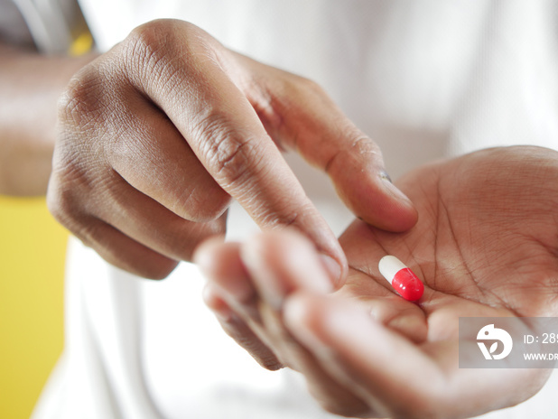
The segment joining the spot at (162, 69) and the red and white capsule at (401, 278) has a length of 87 mm.
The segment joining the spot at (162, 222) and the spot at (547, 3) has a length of 152 mm.
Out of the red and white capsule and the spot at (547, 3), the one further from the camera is the spot at (547, 3).
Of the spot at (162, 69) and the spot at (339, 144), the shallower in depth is the spot at (162, 69).
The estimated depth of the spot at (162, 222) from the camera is 179 mm.
